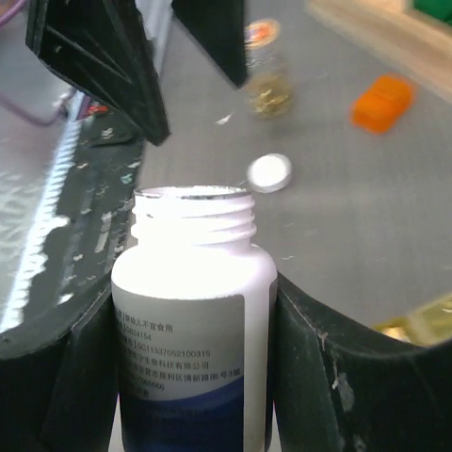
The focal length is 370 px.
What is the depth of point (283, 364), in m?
0.105
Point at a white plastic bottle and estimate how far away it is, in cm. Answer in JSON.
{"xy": [194, 287], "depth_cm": 9.2}
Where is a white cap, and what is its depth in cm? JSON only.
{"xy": [269, 171], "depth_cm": 38.5}
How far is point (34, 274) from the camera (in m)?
0.417
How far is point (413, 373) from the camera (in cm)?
4.4
